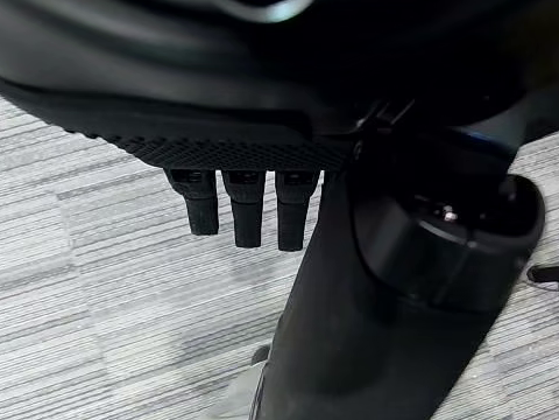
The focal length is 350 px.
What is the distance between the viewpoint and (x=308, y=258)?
0.270 ft

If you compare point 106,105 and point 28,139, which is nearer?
point 106,105

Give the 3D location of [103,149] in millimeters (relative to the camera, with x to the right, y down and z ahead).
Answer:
(-258, -87, 530)

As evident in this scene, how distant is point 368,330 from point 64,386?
0.572 meters

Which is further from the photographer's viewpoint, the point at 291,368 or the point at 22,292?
the point at 22,292

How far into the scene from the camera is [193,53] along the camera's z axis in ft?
0.169

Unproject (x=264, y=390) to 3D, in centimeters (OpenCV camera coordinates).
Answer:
(-0.4, 5.3, 10.1)

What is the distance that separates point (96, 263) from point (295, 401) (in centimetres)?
50.1

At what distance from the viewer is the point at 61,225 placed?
51.5cm

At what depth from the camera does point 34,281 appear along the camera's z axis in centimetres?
50.4

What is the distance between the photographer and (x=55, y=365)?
49.0cm

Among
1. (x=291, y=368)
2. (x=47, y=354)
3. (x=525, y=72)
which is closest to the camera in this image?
(x=525, y=72)

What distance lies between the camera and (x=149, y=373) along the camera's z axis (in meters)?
0.491

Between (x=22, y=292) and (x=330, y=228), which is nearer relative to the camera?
(x=330, y=228)

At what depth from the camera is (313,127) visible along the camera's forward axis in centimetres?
6.4

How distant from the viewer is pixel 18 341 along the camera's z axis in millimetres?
493

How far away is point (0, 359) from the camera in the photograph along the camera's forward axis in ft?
1.602

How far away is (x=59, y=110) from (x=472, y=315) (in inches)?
3.11

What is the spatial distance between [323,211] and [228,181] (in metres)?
0.063

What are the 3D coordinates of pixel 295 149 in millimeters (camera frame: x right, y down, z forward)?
(3, -12, 75)

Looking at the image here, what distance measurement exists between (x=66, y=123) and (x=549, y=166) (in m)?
0.698

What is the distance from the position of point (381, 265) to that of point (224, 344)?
0.481 m

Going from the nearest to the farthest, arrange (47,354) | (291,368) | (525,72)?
(525,72)
(291,368)
(47,354)
